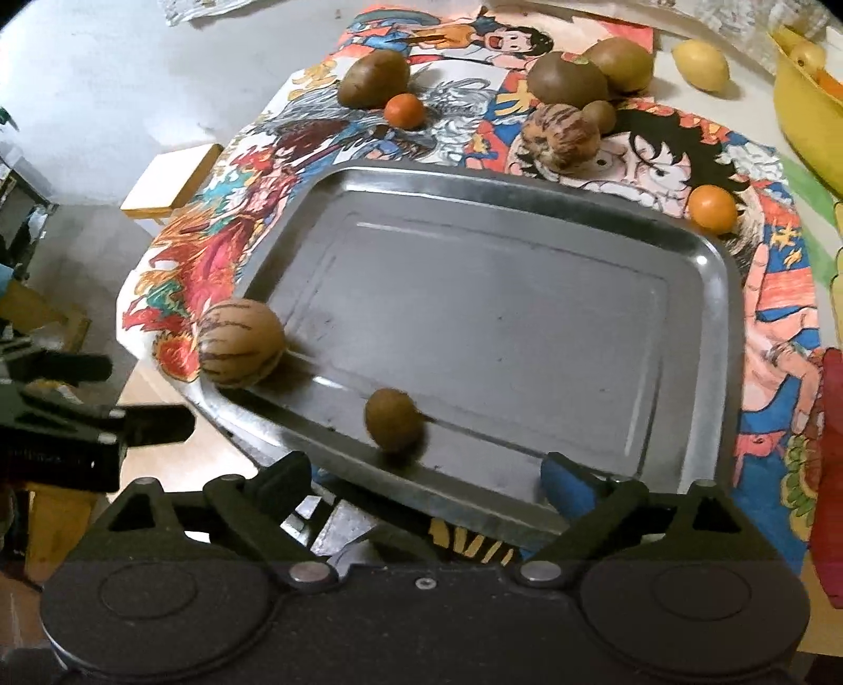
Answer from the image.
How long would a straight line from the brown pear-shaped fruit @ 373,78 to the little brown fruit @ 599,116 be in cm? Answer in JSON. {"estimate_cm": 19}
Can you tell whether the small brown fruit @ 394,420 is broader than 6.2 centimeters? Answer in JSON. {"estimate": false}
